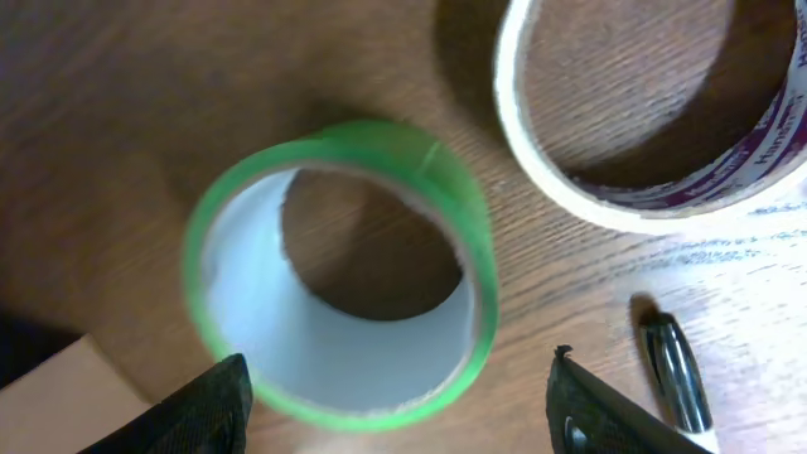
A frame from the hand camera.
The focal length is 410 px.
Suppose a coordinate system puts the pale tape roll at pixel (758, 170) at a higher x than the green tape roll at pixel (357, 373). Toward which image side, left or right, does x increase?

right

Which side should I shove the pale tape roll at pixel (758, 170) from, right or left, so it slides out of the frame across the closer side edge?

left

